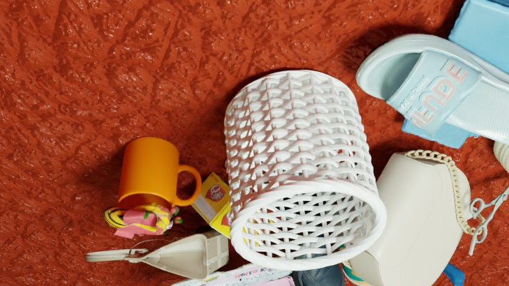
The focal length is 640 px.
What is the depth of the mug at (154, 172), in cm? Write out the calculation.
Edge pixels: (120, 181), (202, 181)
True span ≈ 11.6 cm
Span in the image = 202 - 120 = 82 px
Distance = focal length · true span / span in the image = 640 · 11.6 / 82 = 90.5 cm
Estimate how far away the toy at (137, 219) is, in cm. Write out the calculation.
Edge pixels: (107, 223), (180, 217)
True span ≈ 9.8 cm
Span in the image = √((180 - 107)² + (223 - 217)²) = 73 px
Distance = focal length · true span / span in the image = 640 · 9.8 / 73 = 85.9 cm
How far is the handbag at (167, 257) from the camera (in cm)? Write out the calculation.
Edge pixels: (86, 261), (226, 237)
True span ≈ 21.0 cm
Span in the image = √((226 - 86)² + (261 - 237)²) = 142 px
Distance = focal length · true span / span in the image = 640 · 21.0 / 142 = 94.6 cm
